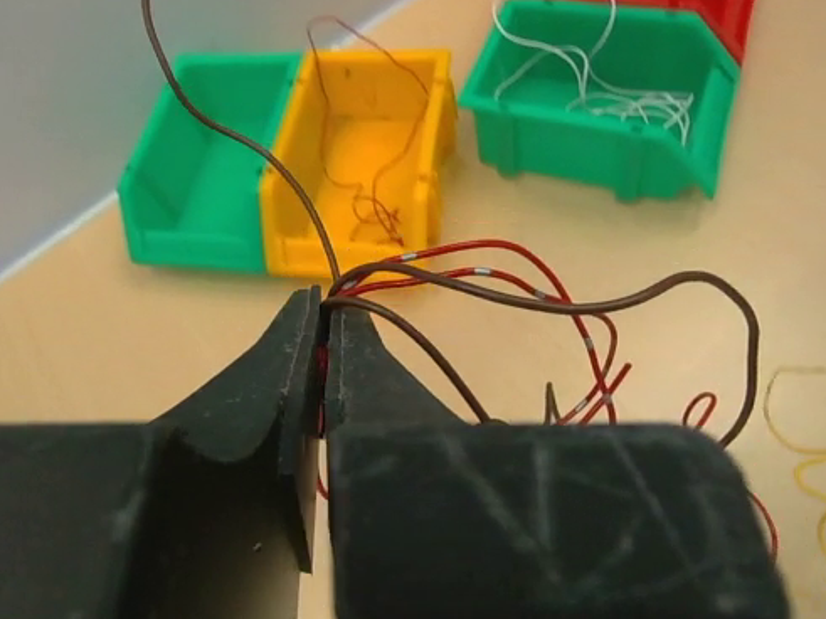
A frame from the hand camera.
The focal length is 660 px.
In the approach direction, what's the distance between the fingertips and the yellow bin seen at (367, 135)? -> 13.5 inches
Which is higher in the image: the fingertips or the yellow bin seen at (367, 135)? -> the yellow bin seen at (367, 135)
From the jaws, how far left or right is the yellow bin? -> right 0.7 inches
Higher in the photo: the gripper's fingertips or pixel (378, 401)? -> the gripper's fingertips
